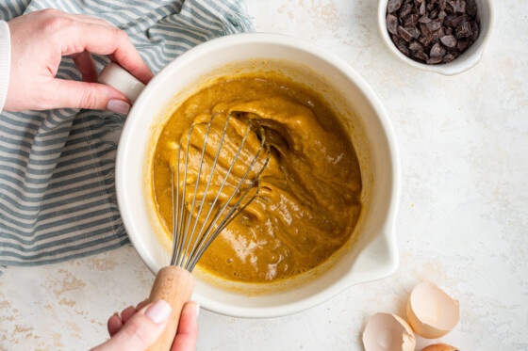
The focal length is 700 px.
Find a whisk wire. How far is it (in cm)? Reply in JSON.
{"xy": [182, 207], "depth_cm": 51.9}
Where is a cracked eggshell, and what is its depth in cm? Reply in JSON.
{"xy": [432, 311], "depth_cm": 58.6}
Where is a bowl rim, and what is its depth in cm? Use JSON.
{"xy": [387, 132], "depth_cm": 50.3}
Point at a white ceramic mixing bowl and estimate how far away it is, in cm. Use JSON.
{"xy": [353, 119], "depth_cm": 53.9}
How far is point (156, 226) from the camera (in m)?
0.549
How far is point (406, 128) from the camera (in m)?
0.597
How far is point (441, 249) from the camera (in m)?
0.599
